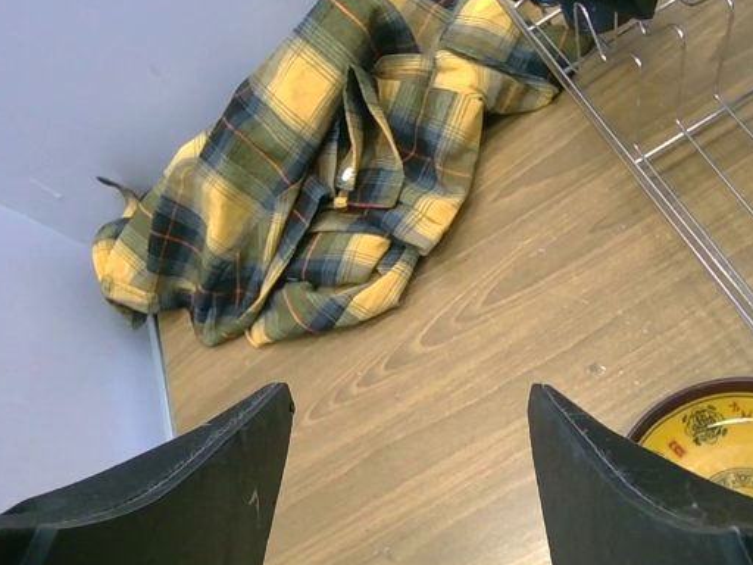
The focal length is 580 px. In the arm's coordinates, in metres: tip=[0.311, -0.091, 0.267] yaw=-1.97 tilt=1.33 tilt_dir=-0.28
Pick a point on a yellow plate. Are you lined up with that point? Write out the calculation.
Yellow plate: at (744, 434)
Where the gripper would land, going straight down: (596, 507)
Gap right in the picture ≈ 0.091 m
Gap up in the picture ≈ 0.035 m
Picture right, in the arm's axes = (cos(yaw), sin(yaw)) = (cos(-1.97), sin(-1.97)) = (-0.389, -0.921)
Picture up, in the arm's axes = (-sin(yaw), cos(yaw)) = (0.921, -0.389)
Move = gap right × picture right + gap up × picture up = 0.091 × (-0.389, -0.921) + 0.035 × (0.921, -0.389) = (-0.003, -0.097) m
Goal = tip + move = (0.311, -0.091) + (-0.003, -0.097) = (0.308, -0.188) m
Length of the move = √((-0.003)² + (-0.097)²) = 0.097 m
Lined up (within 0.02 m)? 0.097 ≥ 0.02, so no
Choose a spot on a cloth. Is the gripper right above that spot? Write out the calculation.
Cloth: at (287, 225)
Where the gripper would land, going straight down: (596, 507)
Gap right in the picture ≈ -0.232 m
Gap up in the picture ≈ 0.247 m
Picture right, in the arm's axes = (cos(yaw), sin(yaw)) = (cos(-1.97), sin(-1.97)) = (-0.389, -0.921)
Picture up, in the arm's axes = (-sin(yaw), cos(yaw)) = (0.921, -0.389)
Move = gap right × picture right + gap up × picture up = -0.232 × (-0.389, -0.921) + 0.247 × (0.921, -0.389) = (0.318, 0.118) m
Goal = tip + move = (0.311, -0.091) + (0.318, 0.118) = (0.629, 0.027) m
Length of the move = √(0.318² + 0.118²) = 0.339 m
Lined up (within 0.02 m)? 0.339 ≥ 0.02, so no
